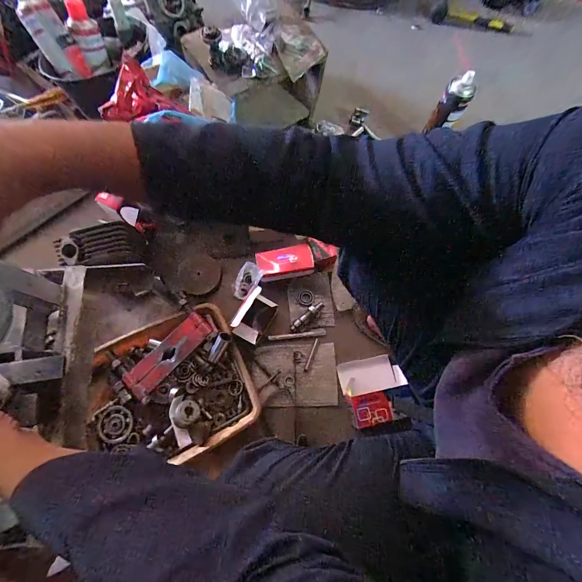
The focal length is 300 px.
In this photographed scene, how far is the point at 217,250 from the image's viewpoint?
706 mm

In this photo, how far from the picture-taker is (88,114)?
68.7 cm

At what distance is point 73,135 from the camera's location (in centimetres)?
21.7

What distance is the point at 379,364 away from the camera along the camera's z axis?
685 millimetres

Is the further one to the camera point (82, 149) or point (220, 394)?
point (220, 394)

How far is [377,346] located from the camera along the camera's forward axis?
2.263 ft

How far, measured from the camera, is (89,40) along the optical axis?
65.2 centimetres

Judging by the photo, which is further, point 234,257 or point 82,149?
point 234,257

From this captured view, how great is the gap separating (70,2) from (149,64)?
0.215m

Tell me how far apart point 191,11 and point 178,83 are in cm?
31.0

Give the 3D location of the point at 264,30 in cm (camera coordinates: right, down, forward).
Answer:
(-5.8, -55.8, 64.5)

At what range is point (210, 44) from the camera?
600 millimetres

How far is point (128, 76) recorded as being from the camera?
500 millimetres

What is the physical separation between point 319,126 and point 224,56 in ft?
0.992

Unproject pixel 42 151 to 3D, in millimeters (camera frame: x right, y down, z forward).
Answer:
(-179, -100, 216)

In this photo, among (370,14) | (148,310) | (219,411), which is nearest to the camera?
(219,411)

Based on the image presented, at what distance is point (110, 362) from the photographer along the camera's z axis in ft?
2.132

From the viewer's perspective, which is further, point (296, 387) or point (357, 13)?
point (357, 13)

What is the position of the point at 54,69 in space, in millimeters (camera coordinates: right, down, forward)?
(-511, -479, 650)

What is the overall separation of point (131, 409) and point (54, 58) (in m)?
0.755

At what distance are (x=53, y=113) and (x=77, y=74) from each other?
21.6cm

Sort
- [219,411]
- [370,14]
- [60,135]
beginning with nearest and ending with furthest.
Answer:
[60,135] → [219,411] → [370,14]

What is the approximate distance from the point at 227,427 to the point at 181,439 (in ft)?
0.302
